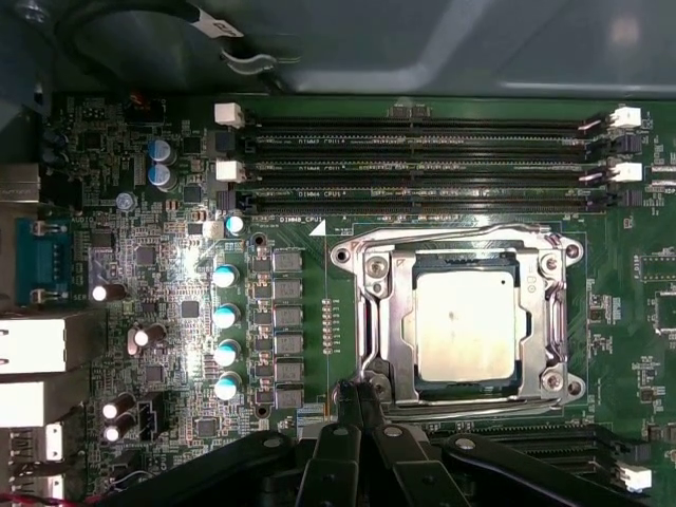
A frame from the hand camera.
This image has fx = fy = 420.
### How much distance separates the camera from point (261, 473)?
About 0.099 metres.

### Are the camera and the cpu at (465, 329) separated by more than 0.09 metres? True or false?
True.

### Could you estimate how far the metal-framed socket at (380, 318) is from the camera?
About 0.162 metres.

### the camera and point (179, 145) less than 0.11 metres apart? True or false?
False.

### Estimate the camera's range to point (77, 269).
About 0.159 metres.

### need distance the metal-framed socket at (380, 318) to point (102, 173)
About 0.121 metres.

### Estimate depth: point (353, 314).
About 0.167 metres.

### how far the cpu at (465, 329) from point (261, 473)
About 0.096 metres.

